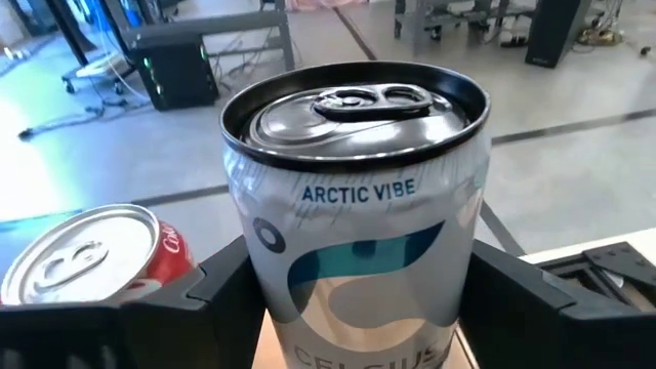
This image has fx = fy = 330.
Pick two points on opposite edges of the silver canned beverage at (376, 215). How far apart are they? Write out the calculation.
True size ≈ 5.0 cm
Edge pixels: (240, 215), (476, 215)
Size in pixels = 476 - 240 = 236 px
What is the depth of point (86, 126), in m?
2.532
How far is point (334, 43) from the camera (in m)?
3.461
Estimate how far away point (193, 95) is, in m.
2.633
